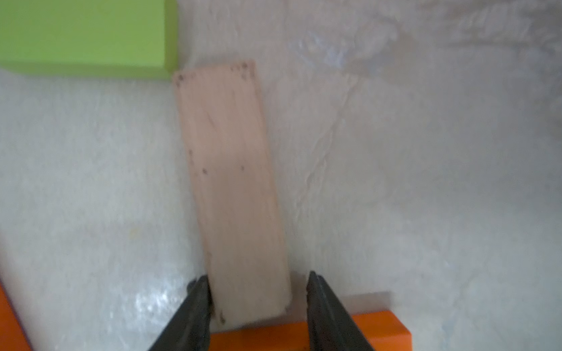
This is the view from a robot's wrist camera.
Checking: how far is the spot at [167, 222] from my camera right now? Approximately 9.1 cm
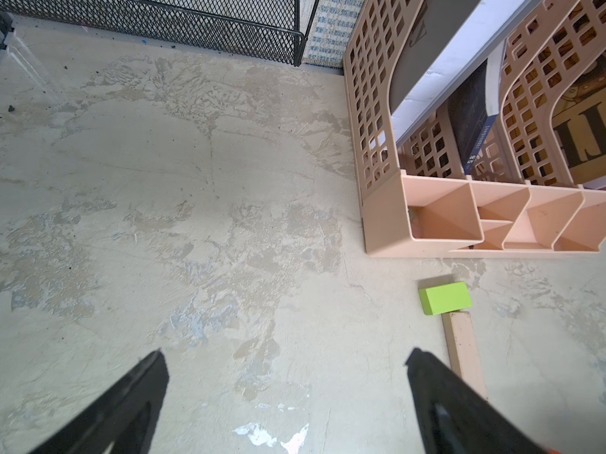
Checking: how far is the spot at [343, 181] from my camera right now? Approximately 34.7 cm
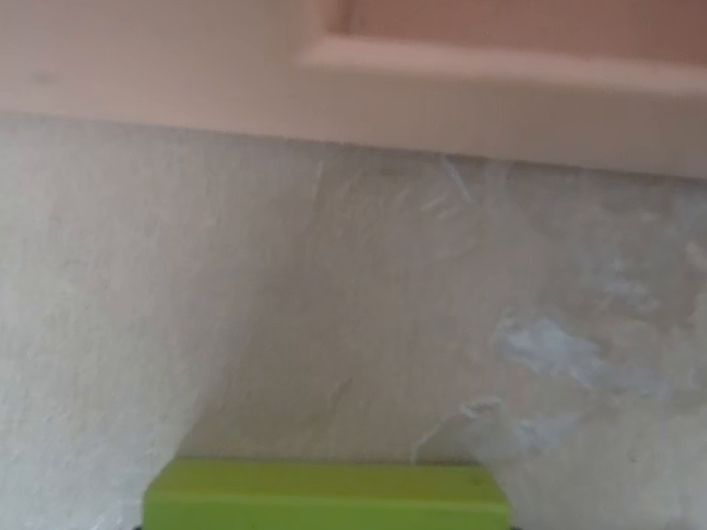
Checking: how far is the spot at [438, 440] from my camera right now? Approximately 9.6 cm
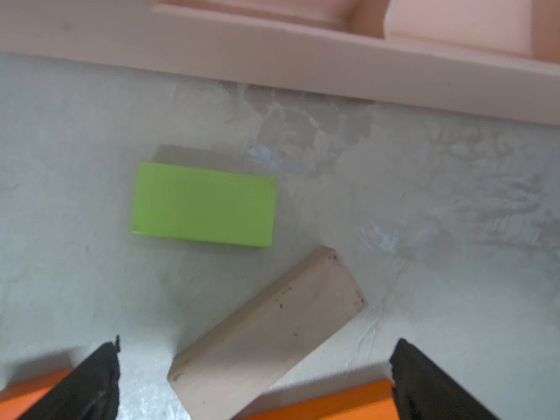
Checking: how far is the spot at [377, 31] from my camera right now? Approximately 10.9 cm
